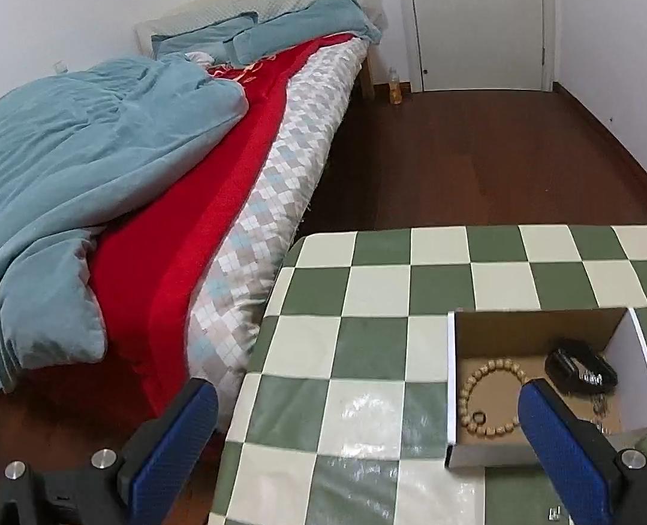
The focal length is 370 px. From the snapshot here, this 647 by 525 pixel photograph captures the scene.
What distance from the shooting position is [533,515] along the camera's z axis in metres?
0.213

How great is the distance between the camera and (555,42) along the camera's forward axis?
1639mm

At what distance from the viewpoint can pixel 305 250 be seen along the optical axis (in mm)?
520

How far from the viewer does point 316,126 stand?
868 mm

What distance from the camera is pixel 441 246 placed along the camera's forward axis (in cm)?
46.5

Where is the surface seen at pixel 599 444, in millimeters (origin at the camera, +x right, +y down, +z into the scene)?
(64, 43, 60)

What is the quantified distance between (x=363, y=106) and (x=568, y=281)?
6.558ft

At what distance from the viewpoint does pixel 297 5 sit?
1744 mm

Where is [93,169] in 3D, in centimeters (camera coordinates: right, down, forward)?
(-43.2, -17.2, 57.0)

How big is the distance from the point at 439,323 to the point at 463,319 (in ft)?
0.255

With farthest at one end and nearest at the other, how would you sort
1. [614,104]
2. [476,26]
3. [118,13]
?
[118,13] → [476,26] → [614,104]

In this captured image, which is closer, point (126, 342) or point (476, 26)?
point (126, 342)

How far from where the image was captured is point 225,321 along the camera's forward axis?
0.448 meters

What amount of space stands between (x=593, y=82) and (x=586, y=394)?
1.878 meters

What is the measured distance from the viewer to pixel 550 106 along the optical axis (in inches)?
67.81

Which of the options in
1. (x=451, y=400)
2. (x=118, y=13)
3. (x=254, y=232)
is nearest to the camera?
(x=451, y=400)

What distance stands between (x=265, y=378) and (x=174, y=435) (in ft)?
1.028

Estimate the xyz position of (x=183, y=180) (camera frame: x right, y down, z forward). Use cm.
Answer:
(-27.5, -15.9, 66.5)

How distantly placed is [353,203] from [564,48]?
1701mm

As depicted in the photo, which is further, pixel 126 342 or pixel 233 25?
pixel 233 25

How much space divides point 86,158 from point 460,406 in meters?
0.759

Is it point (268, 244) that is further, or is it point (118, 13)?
point (118, 13)

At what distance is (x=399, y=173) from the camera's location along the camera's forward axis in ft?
4.745
